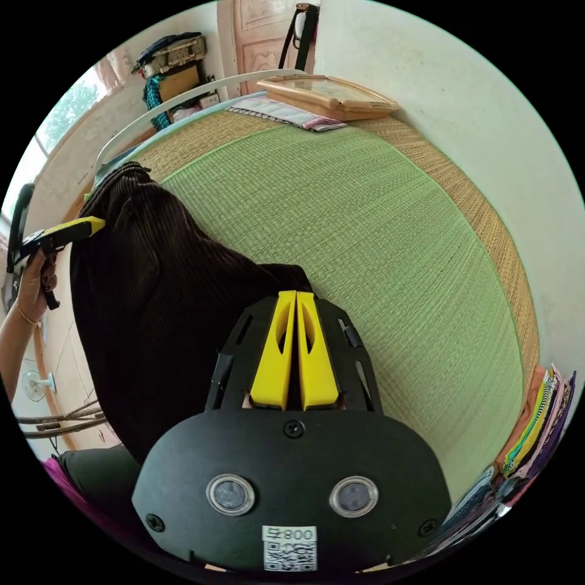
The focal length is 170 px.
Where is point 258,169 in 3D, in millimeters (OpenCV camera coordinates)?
(-78, -271, 299)

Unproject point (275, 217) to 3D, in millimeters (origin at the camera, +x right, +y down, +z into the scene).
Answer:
(-33, -137, 274)

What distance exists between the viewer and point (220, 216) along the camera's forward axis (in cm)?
27.2

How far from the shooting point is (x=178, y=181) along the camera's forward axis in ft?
0.955

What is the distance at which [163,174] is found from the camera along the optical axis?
0.298 m

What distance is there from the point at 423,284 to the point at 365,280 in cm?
11.9

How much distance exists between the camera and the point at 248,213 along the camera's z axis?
27.5cm

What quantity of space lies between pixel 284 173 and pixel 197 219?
0.196 metres

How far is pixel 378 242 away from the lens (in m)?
0.269

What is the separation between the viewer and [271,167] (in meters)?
0.300

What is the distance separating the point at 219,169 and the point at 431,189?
52.7 centimetres

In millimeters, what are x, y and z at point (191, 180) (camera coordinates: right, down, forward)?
(-236, -267, 292)

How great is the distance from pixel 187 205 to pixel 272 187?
175 mm

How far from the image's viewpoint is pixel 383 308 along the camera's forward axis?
0.247 meters

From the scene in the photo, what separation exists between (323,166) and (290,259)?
0.790 feet

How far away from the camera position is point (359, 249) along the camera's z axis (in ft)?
0.869

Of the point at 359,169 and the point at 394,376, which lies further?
the point at 359,169

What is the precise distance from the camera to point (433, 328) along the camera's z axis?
0.241m

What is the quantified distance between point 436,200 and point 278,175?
389 millimetres
